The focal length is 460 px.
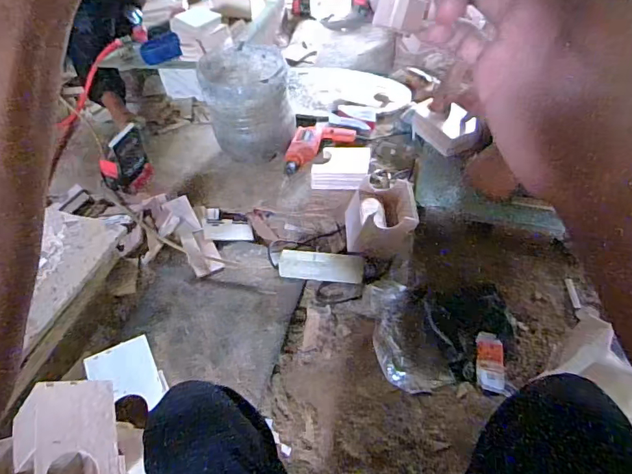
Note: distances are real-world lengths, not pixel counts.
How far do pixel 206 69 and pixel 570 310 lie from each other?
1035 mm

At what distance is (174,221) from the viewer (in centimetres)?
117.7

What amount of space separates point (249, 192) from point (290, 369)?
529mm

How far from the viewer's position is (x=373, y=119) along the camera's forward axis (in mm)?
1431

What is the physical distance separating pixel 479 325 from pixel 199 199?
2.570ft

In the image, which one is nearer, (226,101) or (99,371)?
(99,371)

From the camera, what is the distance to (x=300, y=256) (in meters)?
1.105

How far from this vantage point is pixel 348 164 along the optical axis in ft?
4.256

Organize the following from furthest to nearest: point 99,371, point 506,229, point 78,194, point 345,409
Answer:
1. point 78,194
2. point 506,229
3. point 345,409
4. point 99,371

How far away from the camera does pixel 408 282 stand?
108.2cm

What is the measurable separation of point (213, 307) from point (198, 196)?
1.194ft

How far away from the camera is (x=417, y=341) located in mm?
980

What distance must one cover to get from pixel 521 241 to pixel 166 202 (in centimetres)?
89.2

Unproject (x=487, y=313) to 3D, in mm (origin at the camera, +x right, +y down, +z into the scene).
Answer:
(373, 168, 1019)

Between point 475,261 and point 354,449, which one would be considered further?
point 475,261

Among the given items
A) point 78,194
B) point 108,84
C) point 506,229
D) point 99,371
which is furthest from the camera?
point 108,84

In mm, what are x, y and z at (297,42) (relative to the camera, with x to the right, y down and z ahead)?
(-80, -825, 1963)

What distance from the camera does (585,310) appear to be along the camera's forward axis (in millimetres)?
938

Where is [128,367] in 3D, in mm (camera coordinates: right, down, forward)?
(-326, 227, 801)

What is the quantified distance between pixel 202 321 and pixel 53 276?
0.315 metres

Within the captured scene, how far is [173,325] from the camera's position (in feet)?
3.354

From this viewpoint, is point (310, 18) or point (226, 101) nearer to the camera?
point (226, 101)

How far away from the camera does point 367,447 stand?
855 millimetres
